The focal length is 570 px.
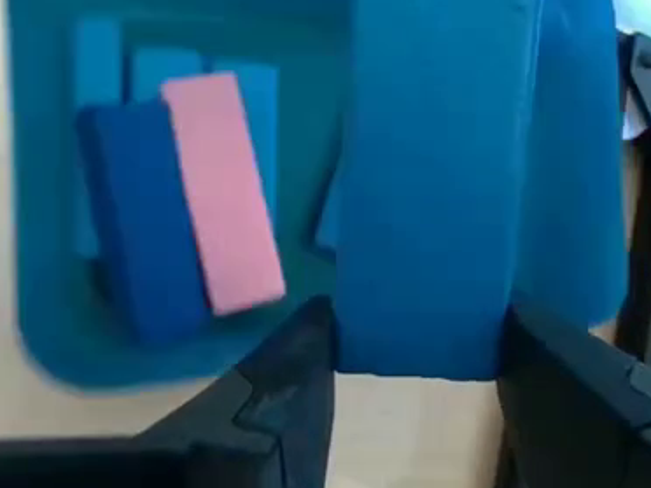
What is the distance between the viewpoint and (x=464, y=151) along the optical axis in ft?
0.290

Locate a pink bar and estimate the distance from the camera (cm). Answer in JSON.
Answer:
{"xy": [221, 193], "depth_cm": 19.0}

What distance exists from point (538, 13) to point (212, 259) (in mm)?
130

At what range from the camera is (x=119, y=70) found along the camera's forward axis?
182 mm

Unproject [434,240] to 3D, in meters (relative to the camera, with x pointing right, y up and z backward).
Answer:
(0.018, 0.001, -0.091)

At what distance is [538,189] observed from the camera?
208 mm

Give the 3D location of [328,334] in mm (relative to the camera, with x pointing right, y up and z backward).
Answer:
(1, -14, -87)

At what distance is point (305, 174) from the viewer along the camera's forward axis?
217 mm

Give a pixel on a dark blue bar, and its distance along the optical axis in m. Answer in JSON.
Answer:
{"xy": [132, 223], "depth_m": 0.177}

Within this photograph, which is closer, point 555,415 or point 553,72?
point 555,415

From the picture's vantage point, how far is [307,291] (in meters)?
0.213

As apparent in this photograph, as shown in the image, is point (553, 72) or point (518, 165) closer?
point (518, 165)

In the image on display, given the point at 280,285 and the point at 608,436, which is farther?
the point at 280,285

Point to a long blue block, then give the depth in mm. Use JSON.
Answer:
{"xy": [438, 144], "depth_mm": 88}

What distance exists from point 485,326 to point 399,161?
0.030 meters

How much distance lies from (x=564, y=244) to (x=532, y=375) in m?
0.129

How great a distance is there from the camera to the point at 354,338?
94 millimetres

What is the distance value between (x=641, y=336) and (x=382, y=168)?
0.223 metres

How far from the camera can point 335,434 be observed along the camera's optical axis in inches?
9.06

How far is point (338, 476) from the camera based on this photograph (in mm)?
230
